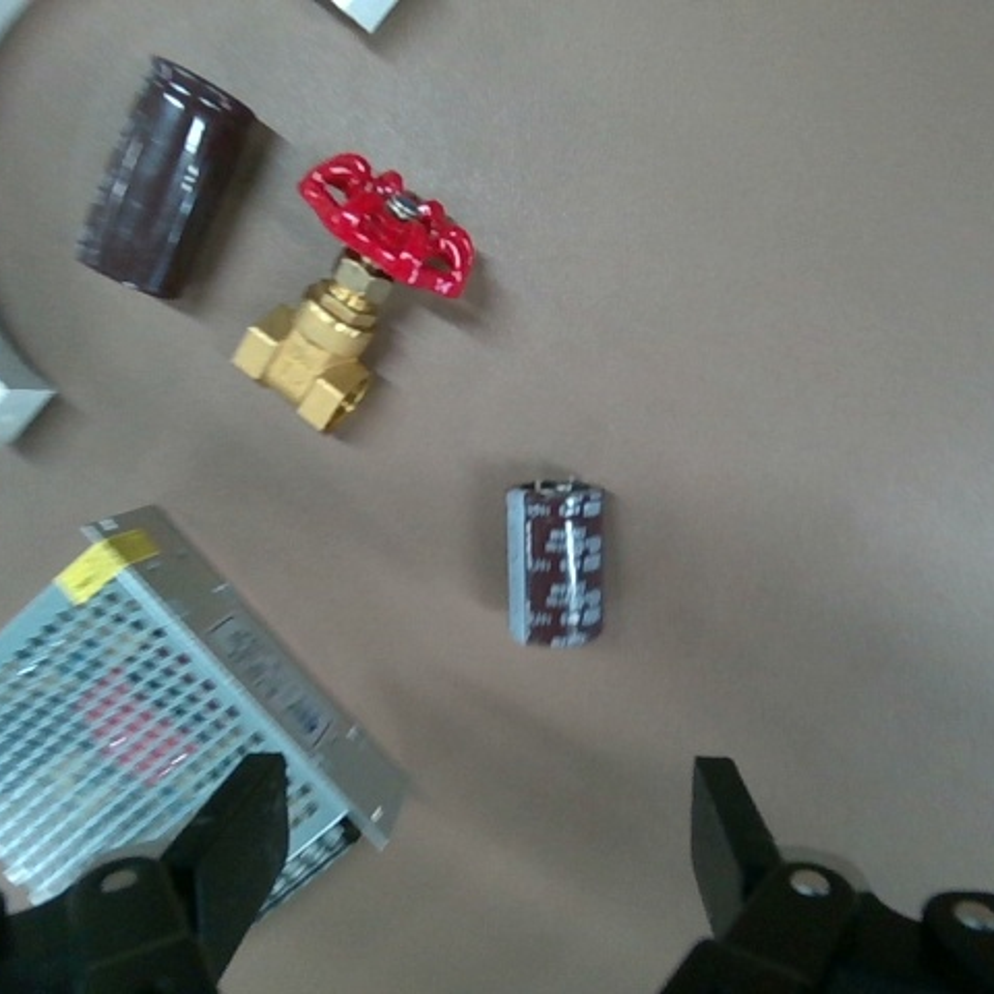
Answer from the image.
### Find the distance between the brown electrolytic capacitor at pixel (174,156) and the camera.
~0.226 m.

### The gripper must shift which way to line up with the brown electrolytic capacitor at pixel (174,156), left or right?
Left.

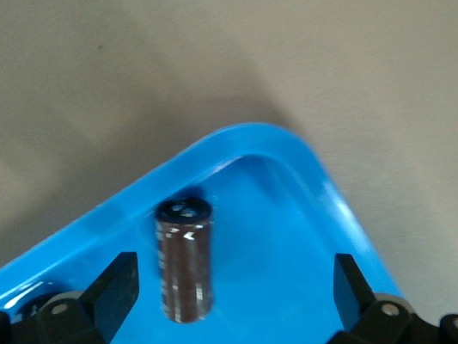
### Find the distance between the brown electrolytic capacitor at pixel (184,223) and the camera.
~0.166 m.

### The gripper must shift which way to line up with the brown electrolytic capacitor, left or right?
Left.

